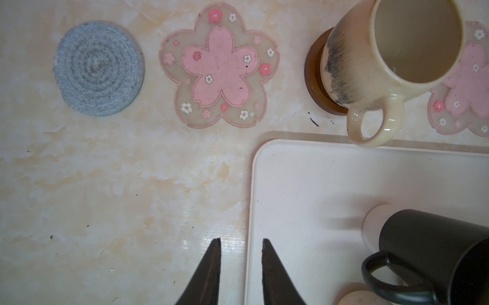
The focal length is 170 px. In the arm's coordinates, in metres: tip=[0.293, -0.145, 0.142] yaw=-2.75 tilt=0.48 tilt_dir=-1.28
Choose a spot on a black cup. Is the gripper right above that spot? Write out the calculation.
Black cup: pixel (433, 253)
Going straight down, the gripper lands at: (234, 191)
Offset right in the image ≈ 0.174 m
Offset up in the image ≈ -0.035 m
Image right, in the arm's axes = (cos(yaw), sin(yaw)) = (cos(-2.75), sin(-2.75)) = (-0.924, -0.382)
Image up, in the arm's axes = (-sin(yaw), cos(yaw)) = (0.382, -0.924)
Move = offset right × image right + offset up × image up = 0.174 × (-0.924, -0.382) + (-0.035) × (0.382, -0.924) = (-0.174, -0.034) m
Goal = tip + move = (0.293, -0.145) + (-0.174, -0.034) = (0.119, -0.179) m
Distance to move = √((-0.174)² + (-0.034)²) = 0.177 m
Lined up (within 0.02 m)? 0.177 ≥ 0.02, so no
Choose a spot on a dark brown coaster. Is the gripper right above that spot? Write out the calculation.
Dark brown coaster: pixel (313, 77)
Going straight down, the gripper lands at: (234, 191)
Offset right in the image ≈ 0.103 m
Offset up in the image ≈ 0.140 m
Image right, in the arm's axes = (cos(yaw), sin(yaw)) = (cos(-2.75), sin(-2.75)) = (-0.924, -0.382)
Image up, in the arm's axes = (-sin(yaw), cos(yaw)) = (0.382, -0.924)
Move = offset right × image right + offset up × image up = 0.103 × (-0.924, -0.382) + 0.140 × (0.382, -0.924) = (-0.042, -0.169) m
Goal = tip + move = (0.293, -0.145) + (-0.042, -0.169) = (0.251, -0.314) m
Distance to move = √((-0.042)² + (-0.169)²) = 0.174 m
Lined up (within 0.02 m)? 0.174 ≥ 0.02, so no
